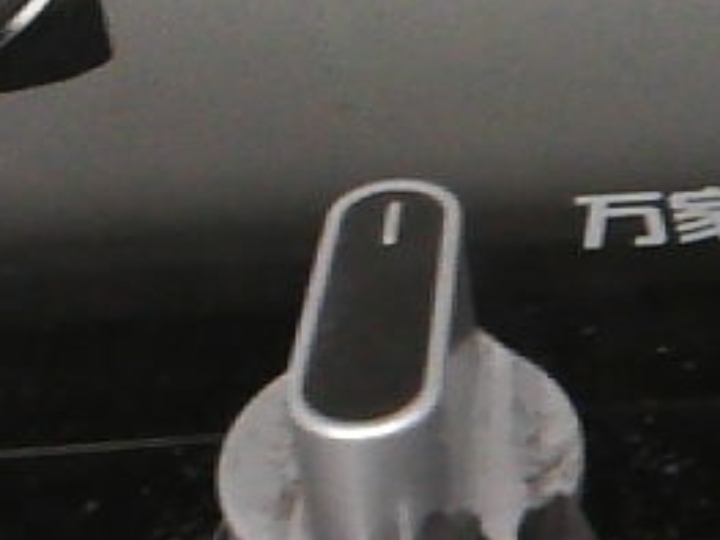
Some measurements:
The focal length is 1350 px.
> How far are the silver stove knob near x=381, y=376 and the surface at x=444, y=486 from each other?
My estimate is 1.3 centimetres.
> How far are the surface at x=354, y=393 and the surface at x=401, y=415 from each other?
My estimate is 0.6 centimetres.
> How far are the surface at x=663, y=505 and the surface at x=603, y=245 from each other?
My estimate is 6.3 centimetres.
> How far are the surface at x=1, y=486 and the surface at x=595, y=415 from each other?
My estimate is 8.5 centimetres.
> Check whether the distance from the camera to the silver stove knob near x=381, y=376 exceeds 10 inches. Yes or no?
no
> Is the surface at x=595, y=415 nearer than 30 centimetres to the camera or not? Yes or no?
yes
